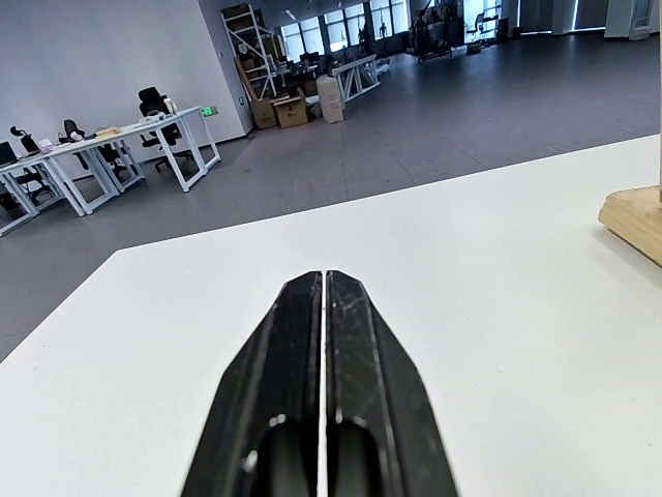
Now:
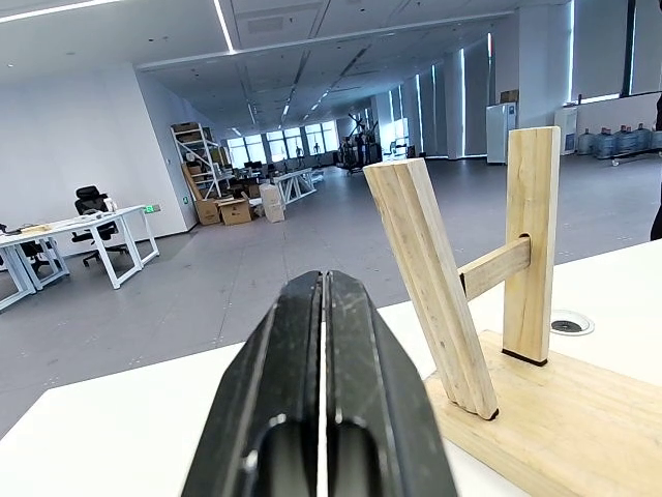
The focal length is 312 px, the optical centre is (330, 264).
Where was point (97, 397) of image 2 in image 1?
[158, 257]
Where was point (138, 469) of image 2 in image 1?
[193, 316]
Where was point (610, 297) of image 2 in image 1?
out of view
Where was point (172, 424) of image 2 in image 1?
[226, 280]
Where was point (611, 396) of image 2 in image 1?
out of view
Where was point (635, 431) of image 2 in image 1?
out of view
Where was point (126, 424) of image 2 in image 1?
[184, 279]
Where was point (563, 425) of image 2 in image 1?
out of view
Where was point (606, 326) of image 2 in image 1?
out of view
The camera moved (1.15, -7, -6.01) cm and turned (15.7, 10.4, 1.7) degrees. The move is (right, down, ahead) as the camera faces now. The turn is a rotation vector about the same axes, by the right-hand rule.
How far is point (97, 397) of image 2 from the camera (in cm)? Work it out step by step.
Same point in image 1: (158, 257)
Lens distortion: small
Corrected for the turn = (158, 257) rotated by (-15.7, -10.4, -1.7) degrees = (67, 357)
Parallax in y = 357 − 397 = -40 px
Pixels from centre = 357 − 264 = 93 px
Depth = (focal length × move down − pixels from centre × move ahead) ÷ parallax = (312 × (-7) − 93 × (-6.01)) ÷ (-40) = (-2184 − (-558.93)) ÷ (-40) = -1625.07 ÷ (-40) = 40.6 cm
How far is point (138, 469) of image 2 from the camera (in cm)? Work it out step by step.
Same point in image 1: (193, 316)
Lens distortion: small
Corrected for the turn = (193, 316) rotated by (-15.7, -10.4, -1.7) degrees = (103, 429)
Parallax in y = 429 − 469 = -40 px
Pixels from centre = 429 − 264 = 165 px
Depth = (focal length × move down − pixels from centre × move ahead) ÷ parallax = (312 × (-7) − 165 × (-6.01)) ÷ (-40) = (-2184 − (-991.65)) ÷ (-40) = -1192.35 ÷ (-40) = 29.8 cm
